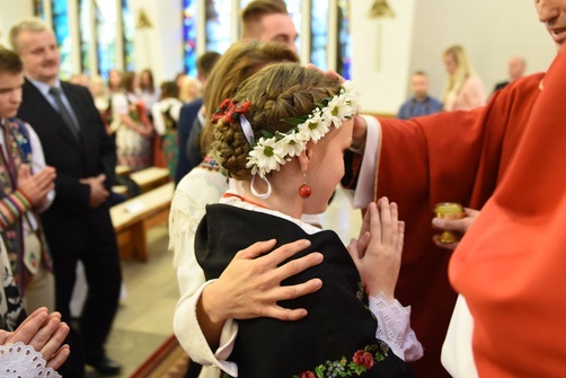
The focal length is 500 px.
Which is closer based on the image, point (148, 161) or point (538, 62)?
point (538, 62)

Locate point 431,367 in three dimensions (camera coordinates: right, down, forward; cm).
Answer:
(45, 54, 154)

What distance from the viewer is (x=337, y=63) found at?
11.2 metres

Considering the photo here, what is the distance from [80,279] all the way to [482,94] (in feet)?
15.5

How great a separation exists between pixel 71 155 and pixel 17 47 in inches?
24.6

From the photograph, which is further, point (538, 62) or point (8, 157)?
point (538, 62)

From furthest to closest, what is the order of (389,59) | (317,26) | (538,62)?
(317,26)
(389,59)
(538,62)

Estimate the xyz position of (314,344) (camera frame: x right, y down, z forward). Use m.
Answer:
(0.06, 0.31, 1.00)

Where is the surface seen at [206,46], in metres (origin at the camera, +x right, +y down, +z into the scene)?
(-1.80, -3.38, 11.96)

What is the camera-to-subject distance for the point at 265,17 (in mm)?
2224

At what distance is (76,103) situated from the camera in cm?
280

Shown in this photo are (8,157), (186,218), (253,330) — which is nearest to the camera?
(253,330)

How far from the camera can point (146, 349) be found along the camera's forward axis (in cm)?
334

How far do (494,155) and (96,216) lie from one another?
6.97 feet

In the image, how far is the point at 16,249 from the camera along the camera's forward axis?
7.30 feet

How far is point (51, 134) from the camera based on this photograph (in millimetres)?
2648

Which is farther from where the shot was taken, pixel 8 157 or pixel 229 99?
pixel 8 157

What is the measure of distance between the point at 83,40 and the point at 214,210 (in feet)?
39.8

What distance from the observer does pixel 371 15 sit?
25.0ft

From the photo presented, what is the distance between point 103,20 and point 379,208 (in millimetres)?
11938

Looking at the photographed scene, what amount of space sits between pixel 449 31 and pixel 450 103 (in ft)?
7.42

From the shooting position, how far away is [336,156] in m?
1.17

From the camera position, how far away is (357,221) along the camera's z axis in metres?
4.29
